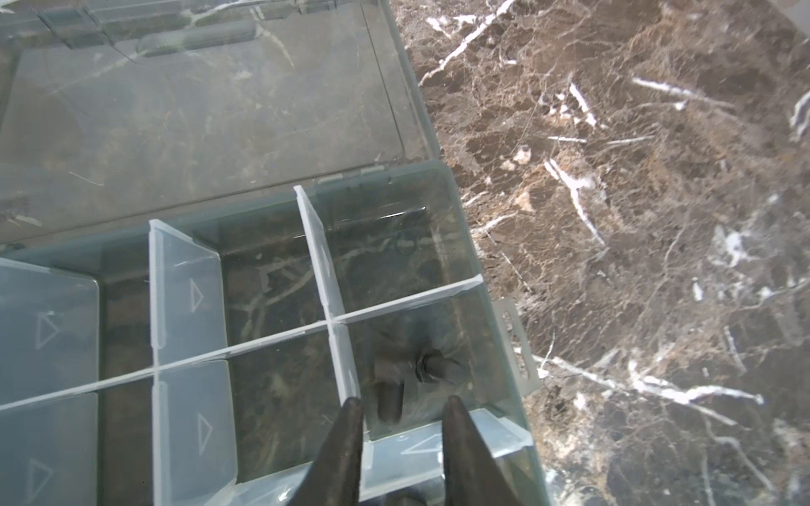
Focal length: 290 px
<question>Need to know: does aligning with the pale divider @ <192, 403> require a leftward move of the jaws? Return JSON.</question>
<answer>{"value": true}</answer>
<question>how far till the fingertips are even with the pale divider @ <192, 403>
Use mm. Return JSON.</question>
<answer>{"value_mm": 28}</answer>
